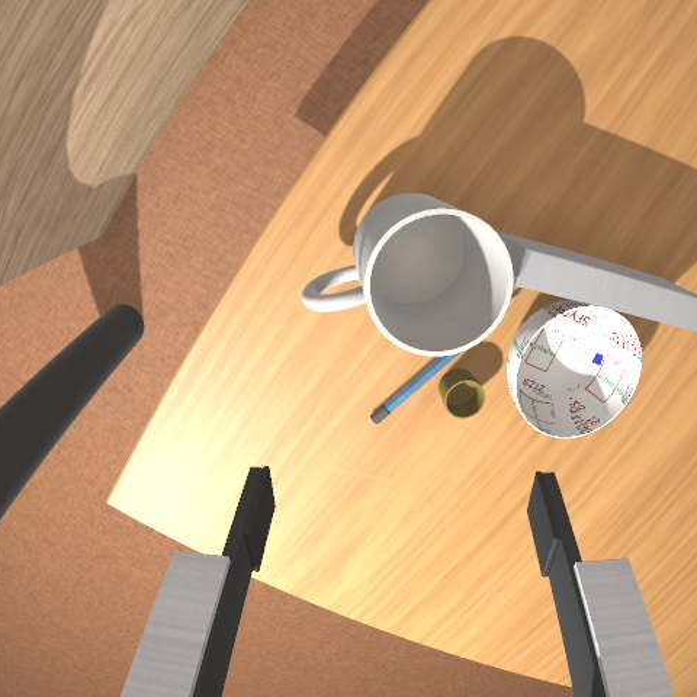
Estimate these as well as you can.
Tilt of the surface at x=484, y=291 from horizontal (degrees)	90
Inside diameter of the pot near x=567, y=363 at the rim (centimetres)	10.4
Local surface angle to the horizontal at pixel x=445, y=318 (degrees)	90
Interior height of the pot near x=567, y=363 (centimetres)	4.2
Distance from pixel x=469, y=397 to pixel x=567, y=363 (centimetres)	8.6
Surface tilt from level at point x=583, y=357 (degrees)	0
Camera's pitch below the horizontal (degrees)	69
